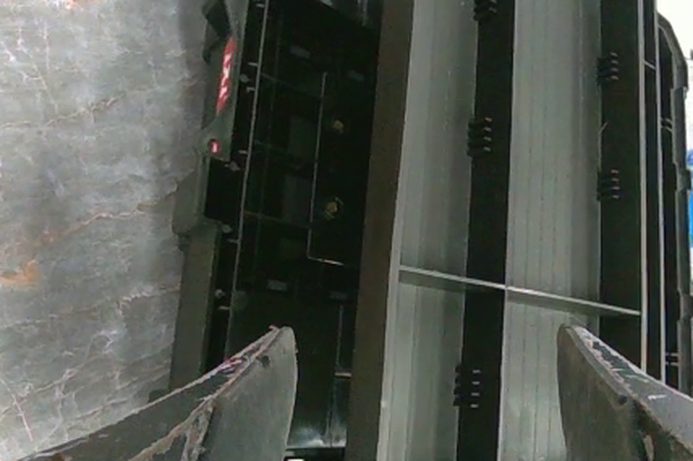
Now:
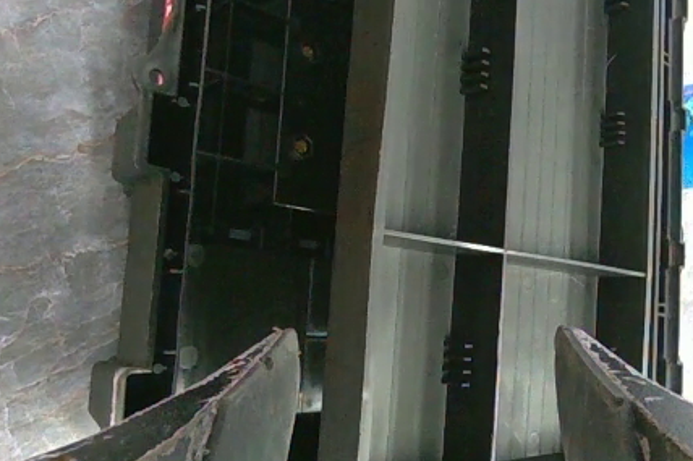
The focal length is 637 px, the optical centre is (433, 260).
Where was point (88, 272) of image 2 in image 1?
[141, 314]
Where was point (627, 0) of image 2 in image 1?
[617, 74]
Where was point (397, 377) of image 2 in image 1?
[413, 397]
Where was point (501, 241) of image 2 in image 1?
[502, 279]
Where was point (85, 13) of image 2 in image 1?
[148, 94]
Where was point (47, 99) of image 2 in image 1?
[114, 165]
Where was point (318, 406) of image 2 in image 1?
[344, 441]
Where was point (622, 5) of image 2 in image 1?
[612, 78]
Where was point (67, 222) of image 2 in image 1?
[125, 270]
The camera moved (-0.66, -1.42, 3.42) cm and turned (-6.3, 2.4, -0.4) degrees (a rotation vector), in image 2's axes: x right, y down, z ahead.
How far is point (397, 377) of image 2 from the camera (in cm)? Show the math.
In image 1: (413, 397)
Lens distortion: small
Corrected for the turn = (413, 397) rotated by (6.3, -2.4, 0.4) degrees = (386, 325)
Disparity in y = 325 - 377 = -52 px
Pixels from centre = 325 - 260 = 65 px
Depth = (focal length * move down - pixels from centre * move ahead) / disparity = (637 * (-1.42) - 65 * 3.42) / (-52) = (-904.54 - 222.3) / (-52) = -1126.84 / (-52) = 21.7 cm
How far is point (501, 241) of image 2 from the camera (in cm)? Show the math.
In image 1: (502, 279)
Lens distortion: small
Corrected for the turn = (502, 279) rotated by (6.3, -2.4, 0.4) degrees = (475, 209)
Disparity in y = 209 - 241 = -32 px
Pixels from centre = 209 - 260 = -51 px
Depth = (focal length * move down - pixels from centre * move ahead) / disparity = (637 * (-1.42) - (-51) * 3.42) / (-32) = (-904.54 - (-174.42)) / (-32) = -730.12 / (-32) = 22.8 cm
